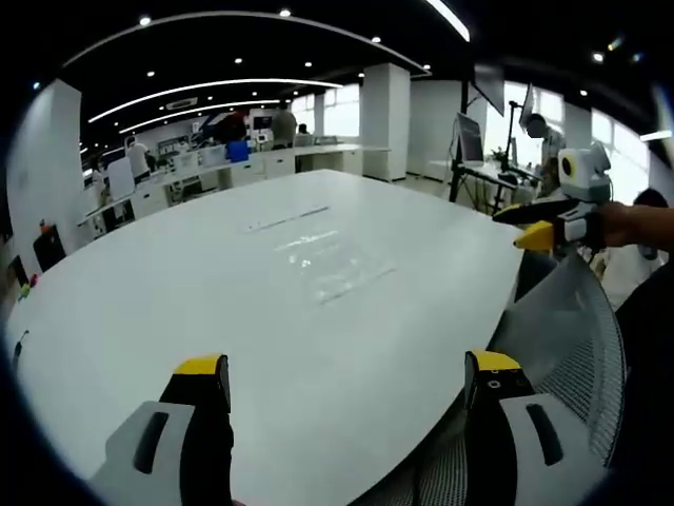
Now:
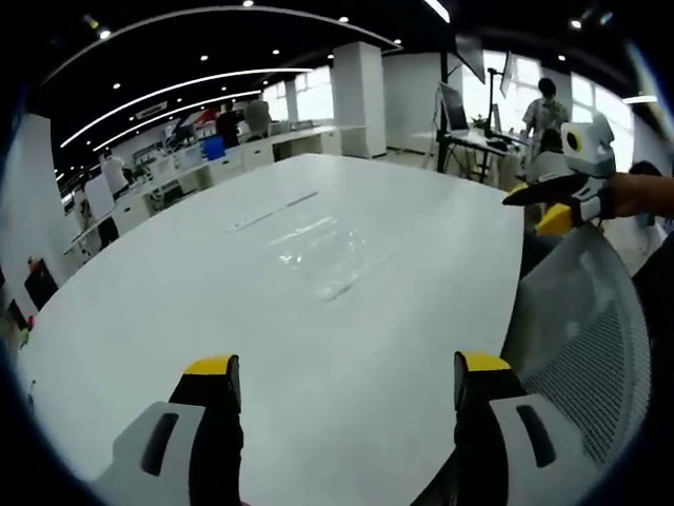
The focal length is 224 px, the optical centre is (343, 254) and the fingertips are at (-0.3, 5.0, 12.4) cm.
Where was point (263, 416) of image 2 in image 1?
[256, 411]
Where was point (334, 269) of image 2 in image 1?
[335, 278]
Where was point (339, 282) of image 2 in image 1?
[338, 290]
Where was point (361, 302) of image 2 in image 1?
[358, 310]
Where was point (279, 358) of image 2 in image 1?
[272, 352]
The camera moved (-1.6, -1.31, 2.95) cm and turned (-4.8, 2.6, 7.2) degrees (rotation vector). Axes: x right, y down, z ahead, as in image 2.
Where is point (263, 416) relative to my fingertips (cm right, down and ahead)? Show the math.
Match in image 1: (256, 411)
Lens distortion: too large to triangulate
Depth by eye ≈ 17.8 cm
Right of the camera ≈ -8.3 cm
Down from the camera ≈ 17.1 cm
From the fingertips = (right, down, depth) - fingertips = (-8.3, 17.1, 17.8) - (-0.3, 5.0, 12.4) = (-8.0, 12.1, 5.4) cm
Between the fingers? no
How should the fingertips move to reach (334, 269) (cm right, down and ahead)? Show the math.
Match in image 1: (335, 278)
Lens distortion: small
Without the rotation = (335, 278) rotated by (4.8, -2.6, -7.2) degrees = (327, 261)
Disparity in y = 261 - 269 = -8 px, too small to triangulate
Depth by eye ≈ 37.0 cm
Right of the camera = (x - centre x) * depth / focal length = (334 - 343) * 37.0 / 224 = -1.5 cm
Down from the camera = (y - centre y) * depth / focal length = (269 - 254) * 37.0 / 224 = 2.5 cm
From the fingertips = (right, down, depth) - fingertips = (-1.5, 2.5, 37.0) - (-0.3, 5.0, 12.4) = (-1.2, -2.5, 24.6) cm
Between the fingers? no
